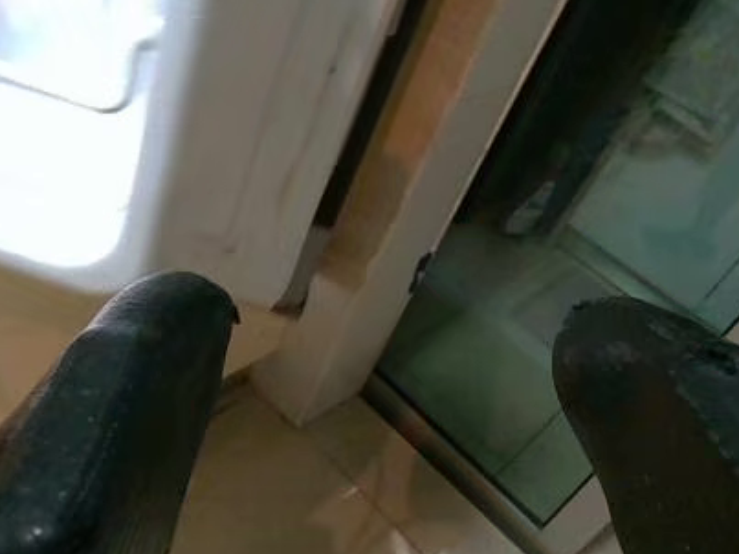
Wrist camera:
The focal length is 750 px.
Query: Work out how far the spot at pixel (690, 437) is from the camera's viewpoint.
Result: About 72 millimetres
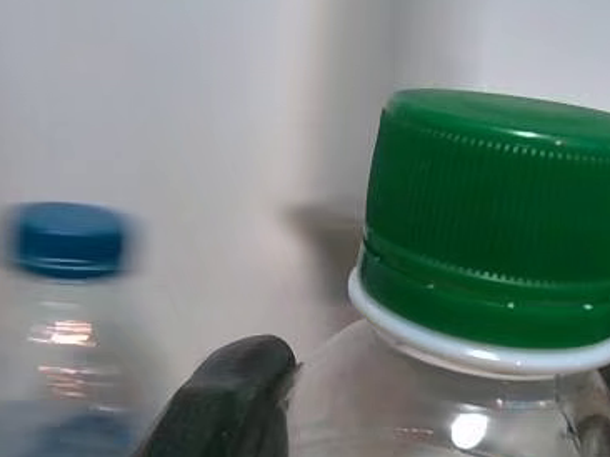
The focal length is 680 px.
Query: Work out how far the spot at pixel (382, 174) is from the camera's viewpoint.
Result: About 69 millimetres
